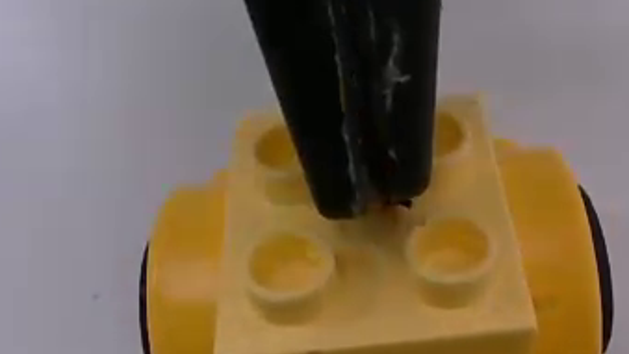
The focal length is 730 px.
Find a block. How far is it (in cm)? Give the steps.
Position in the image: (386, 319)
Endpoints: (219, 282), (520, 256)
Size in the image = √((520 - 219)² + (282 - 256)²) = 302 px
Physical size ≈ 3.3 cm
Depth = focal length × physical size / size in the image = 730 × 3.3 / 302 = 8.0 cm
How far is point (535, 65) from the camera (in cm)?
15.1
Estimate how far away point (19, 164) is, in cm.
14.1
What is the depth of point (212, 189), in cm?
9.8
